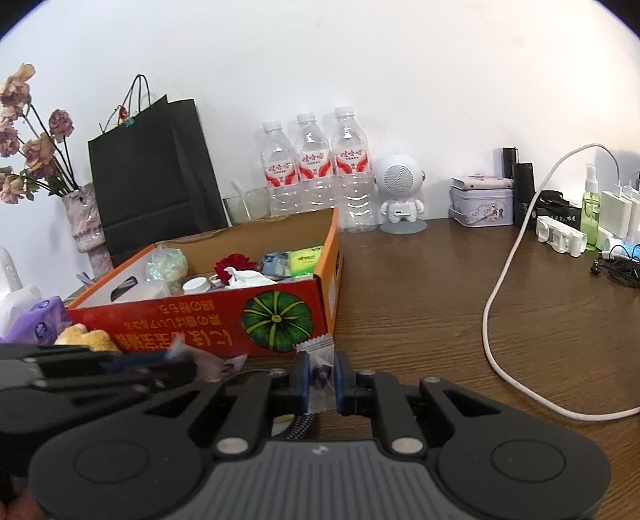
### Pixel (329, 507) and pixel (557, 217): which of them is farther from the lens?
Pixel (557, 217).

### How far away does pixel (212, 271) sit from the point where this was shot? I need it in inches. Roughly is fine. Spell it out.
Eighteen inches.

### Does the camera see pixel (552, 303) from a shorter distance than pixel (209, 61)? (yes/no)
Yes.

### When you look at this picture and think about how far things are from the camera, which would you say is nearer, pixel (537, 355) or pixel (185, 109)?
Pixel (537, 355).

